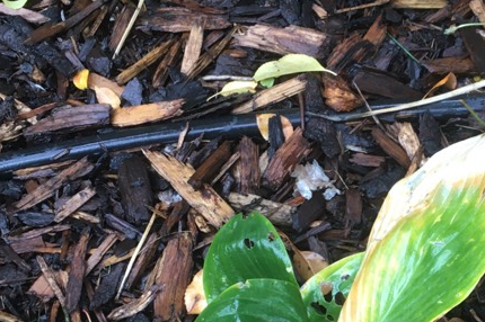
How far into the scene is the small green leaf on ground seen at x=288, y=68, counting from the camera? Answer: 0.853 m
Give an estimate of the distance between the wood chip seen at x=282, y=39 and the small green leaf on ground seen at x=288, y=68. Answer: 0.031 m
Need the closer of point x=253, y=32 and the green hosta leaf seen at x=432, y=241 to the camera. Answer: the green hosta leaf seen at x=432, y=241
Give me the range from the camera to point x=191, y=292. Answer: 0.820 m
Taking depth into account, what's the distance between point x=253, y=32 and the green hosta leaf seen at x=432, y=241? Answer: 0.319 m
Compute the depth of point x=226, y=82 in camera coordinates. Answer: 0.873 m
Work out how far point x=341, y=167 is from the camera's viewpoint. Answer: 0.838 m
Give me the range from the camera to the wood chip seen at x=282, y=39. Answer: 0.870 m
